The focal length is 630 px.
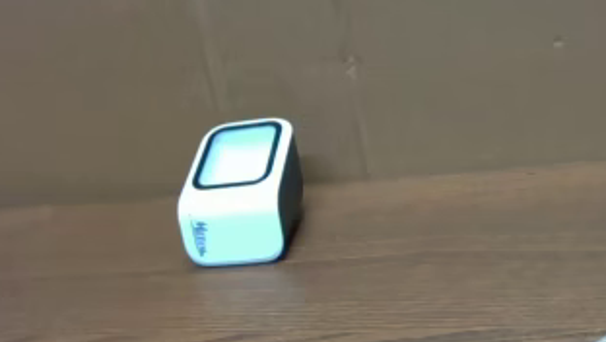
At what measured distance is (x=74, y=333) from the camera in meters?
0.494

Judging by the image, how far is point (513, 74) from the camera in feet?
1.863

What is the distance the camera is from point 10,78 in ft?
2.456

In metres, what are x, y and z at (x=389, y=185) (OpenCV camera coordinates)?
(0.088, 0.015, 0.626)

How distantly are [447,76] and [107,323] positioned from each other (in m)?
0.365

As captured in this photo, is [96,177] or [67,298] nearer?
[67,298]

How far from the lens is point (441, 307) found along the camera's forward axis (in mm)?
418

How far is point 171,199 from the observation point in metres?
0.720

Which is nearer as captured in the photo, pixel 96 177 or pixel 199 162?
pixel 199 162

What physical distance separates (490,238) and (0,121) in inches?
23.22

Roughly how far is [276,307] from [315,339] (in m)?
0.055

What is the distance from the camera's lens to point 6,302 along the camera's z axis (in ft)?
1.872

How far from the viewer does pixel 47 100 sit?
0.744 metres

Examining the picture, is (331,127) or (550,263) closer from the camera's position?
(550,263)

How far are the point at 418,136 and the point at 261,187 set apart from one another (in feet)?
0.607

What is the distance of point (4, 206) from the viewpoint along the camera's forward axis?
32.45 inches

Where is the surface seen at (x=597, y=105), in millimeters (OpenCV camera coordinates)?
(268, -59, 554)

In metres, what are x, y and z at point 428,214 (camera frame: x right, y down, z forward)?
(0.112, 0.039, 0.548)

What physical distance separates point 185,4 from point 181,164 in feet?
0.574

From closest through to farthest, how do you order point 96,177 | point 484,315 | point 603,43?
point 484,315, point 603,43, point 96,177

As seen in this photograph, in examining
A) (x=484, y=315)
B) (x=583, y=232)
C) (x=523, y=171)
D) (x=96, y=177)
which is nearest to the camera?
(x=484, y=315)

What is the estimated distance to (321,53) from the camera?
2.032 ft

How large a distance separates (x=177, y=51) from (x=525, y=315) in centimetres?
44.2
